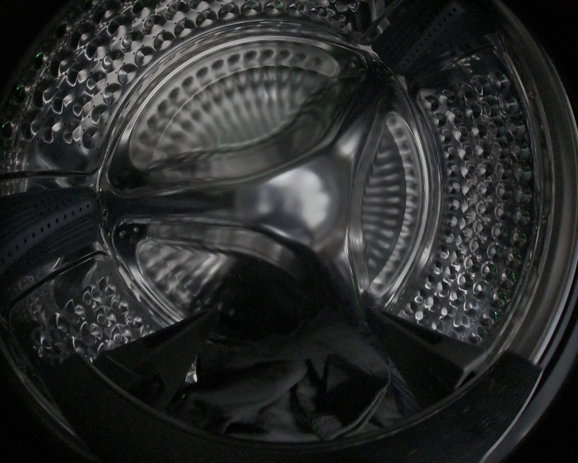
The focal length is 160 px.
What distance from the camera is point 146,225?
5.59 inches

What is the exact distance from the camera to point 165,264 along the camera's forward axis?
0.501 ft

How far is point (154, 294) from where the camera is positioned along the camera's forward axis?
15.0 centimetres

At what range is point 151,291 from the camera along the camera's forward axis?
0.15m

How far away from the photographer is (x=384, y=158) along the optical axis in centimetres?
17.1

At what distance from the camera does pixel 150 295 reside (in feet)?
0.49

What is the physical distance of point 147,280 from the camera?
0.497 feet
